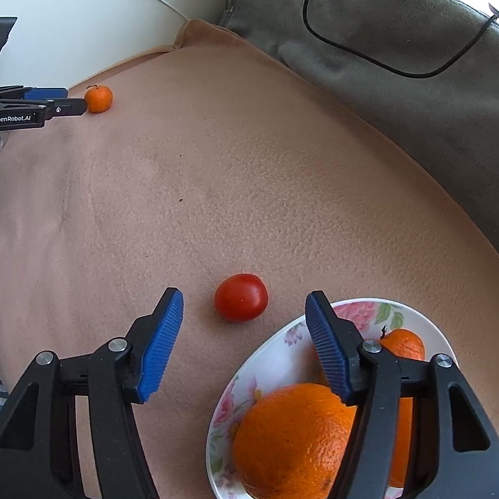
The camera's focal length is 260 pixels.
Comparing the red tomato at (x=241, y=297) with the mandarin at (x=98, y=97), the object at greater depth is the mandarin.
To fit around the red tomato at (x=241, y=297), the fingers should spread 1.3 inches.
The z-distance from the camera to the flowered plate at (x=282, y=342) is 5.3 inches.
